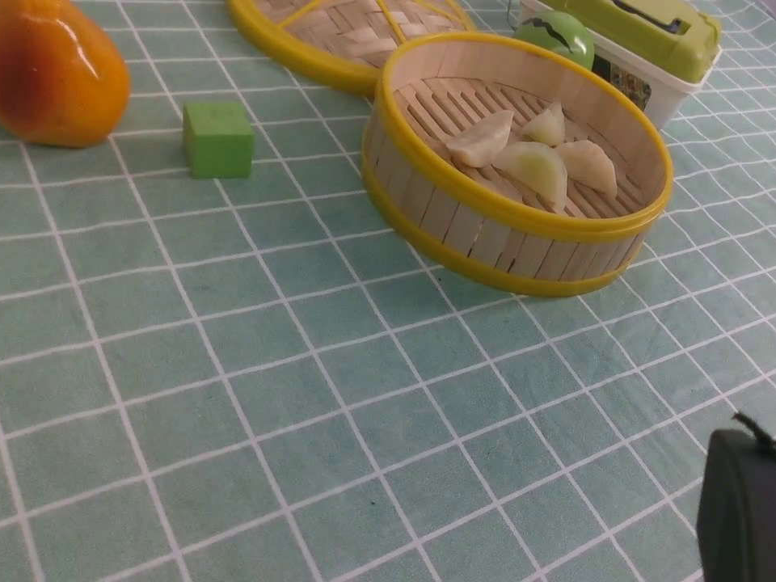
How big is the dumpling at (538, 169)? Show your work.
Real span ≈ 5.2 cm
Edges: (508, 146), (566, 190)
Span in pixels = √((566 - 508)² + (190 - 146)²) = 73 px
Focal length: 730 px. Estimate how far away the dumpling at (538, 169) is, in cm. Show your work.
Distance = focal length × real span / span in pixels = 730 × 5.2 / 73 = 52.0 cm
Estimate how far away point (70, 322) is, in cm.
36.5
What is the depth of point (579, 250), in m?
0.47
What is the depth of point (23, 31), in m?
0.39
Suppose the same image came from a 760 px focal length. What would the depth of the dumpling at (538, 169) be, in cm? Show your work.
Distance = focal length × real span / span in pixels = 760 × 5.2 / 73 = 54.1 cm
